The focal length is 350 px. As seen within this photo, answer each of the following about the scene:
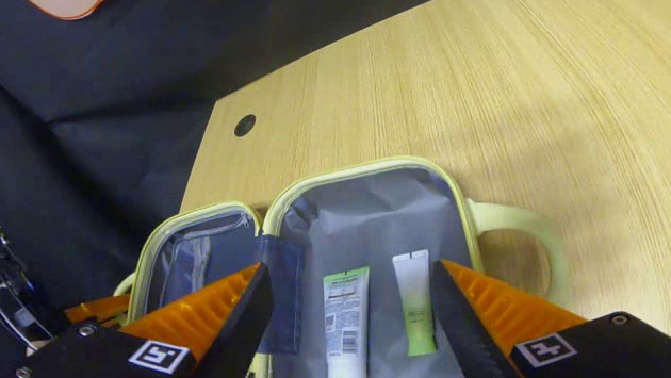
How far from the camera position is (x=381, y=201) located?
0.396 m

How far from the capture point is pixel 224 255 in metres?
0.458

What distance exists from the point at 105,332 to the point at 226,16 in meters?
0.572

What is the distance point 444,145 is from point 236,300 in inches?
13.68

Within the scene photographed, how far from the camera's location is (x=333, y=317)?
337 millimetres

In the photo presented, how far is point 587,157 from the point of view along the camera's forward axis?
0.296 metres

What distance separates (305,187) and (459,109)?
0.229 meters

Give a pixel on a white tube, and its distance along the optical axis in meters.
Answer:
[346, 324], 0.326 meters

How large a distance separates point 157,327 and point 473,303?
11.1 centimetres

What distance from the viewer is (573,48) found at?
0.346 m

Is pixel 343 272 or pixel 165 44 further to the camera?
pixel 165 44

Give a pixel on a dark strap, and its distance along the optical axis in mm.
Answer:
(281, 297), 356 mm

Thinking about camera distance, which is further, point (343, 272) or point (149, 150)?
point (149, 150)

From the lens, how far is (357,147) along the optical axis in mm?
480

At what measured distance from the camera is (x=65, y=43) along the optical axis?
1.542 feet

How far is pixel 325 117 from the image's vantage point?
0.543 metres

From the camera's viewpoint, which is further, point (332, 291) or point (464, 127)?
point (464, 127)

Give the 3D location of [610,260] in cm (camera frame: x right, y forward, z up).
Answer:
(25.7, 24.3, -9.4)

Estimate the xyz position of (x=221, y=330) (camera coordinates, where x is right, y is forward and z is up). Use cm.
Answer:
(-3.7, 10.2, -5.6)
